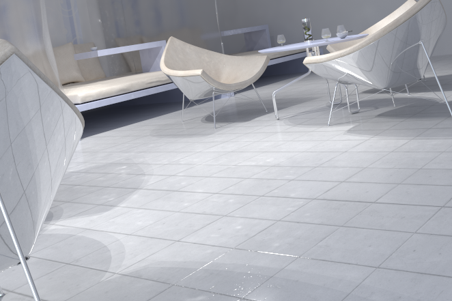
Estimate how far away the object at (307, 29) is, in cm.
460.4
